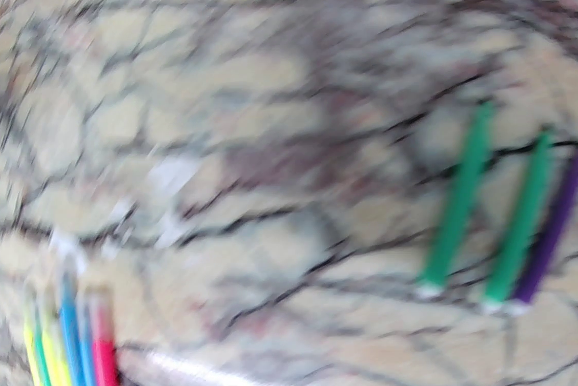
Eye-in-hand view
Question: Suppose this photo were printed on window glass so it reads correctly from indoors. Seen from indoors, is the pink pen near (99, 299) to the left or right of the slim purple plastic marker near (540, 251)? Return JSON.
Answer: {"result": "left"}

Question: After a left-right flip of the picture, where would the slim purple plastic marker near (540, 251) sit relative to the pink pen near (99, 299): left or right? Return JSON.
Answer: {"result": "left"}

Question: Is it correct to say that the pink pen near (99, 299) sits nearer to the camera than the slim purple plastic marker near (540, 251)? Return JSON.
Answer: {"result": "no"}

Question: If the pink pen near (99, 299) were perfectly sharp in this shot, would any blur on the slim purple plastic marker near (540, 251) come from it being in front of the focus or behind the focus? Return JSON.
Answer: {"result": "in front of the focus"}

